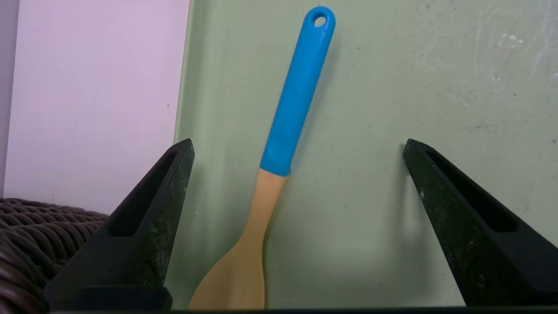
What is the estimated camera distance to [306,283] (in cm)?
14.2

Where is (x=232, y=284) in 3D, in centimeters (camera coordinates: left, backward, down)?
(2.4, -14.7, 6.6)

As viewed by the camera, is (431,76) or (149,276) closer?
(149,276)

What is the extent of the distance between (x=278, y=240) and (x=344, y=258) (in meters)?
0.034

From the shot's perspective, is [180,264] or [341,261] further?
[180,264]

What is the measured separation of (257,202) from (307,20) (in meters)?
0.087

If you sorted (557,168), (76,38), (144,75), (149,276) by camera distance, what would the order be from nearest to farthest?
(149,276) → (557,168) → (144,75) → (76,38)

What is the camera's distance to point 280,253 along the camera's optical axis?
0.146 m

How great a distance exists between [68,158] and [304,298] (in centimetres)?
19.1

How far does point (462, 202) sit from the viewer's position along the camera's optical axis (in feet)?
0.273

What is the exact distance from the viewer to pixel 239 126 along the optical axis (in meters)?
0.153

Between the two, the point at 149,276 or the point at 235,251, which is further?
the point at 235,251

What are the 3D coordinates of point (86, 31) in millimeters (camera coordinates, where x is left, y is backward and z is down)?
(135, -196, -90)

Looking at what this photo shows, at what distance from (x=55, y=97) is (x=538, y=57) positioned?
11.26 inches

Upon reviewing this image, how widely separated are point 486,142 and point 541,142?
0.019 metres

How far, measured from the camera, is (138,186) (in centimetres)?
9.0

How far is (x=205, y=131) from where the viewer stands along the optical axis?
0.159 m

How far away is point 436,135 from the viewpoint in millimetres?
123

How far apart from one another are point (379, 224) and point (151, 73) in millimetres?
159

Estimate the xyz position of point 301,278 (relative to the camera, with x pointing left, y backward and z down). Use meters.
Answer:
(-0.012, -0.143, 0.061)

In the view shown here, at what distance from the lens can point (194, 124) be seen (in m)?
0.160

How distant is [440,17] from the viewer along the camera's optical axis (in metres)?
0.122

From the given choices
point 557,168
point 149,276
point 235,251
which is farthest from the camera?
point 235,251
